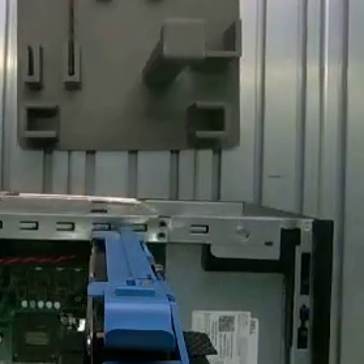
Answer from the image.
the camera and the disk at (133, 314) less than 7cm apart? no
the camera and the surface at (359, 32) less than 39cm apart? no
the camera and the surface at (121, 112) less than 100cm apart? yes
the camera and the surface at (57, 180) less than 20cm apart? no
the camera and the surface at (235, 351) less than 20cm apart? no
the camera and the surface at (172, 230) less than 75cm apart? yes
